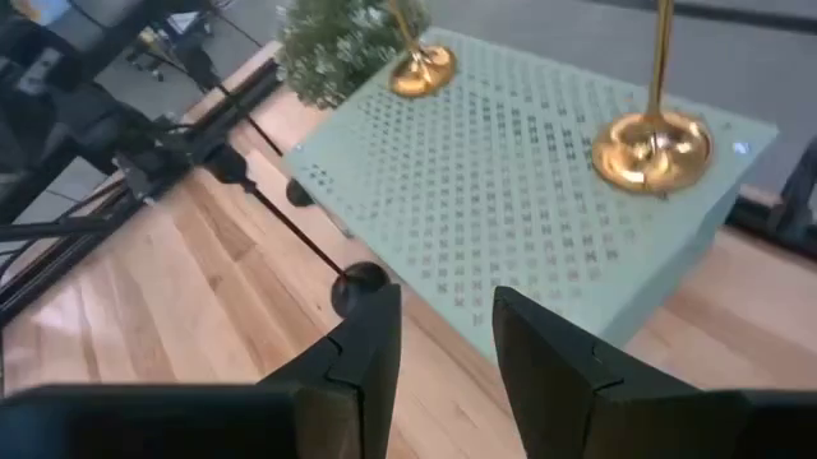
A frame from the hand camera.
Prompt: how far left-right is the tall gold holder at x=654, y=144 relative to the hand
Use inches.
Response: right 5.3

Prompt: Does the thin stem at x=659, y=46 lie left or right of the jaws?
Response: right

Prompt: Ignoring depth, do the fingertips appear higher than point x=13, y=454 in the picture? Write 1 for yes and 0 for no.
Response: 1

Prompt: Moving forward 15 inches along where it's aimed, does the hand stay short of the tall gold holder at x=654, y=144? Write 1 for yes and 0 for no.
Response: 0

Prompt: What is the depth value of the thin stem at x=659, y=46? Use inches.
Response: 7.4

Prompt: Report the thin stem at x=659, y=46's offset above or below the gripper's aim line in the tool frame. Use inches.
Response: up 2.7

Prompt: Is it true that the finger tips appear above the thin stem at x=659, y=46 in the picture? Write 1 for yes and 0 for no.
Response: 0

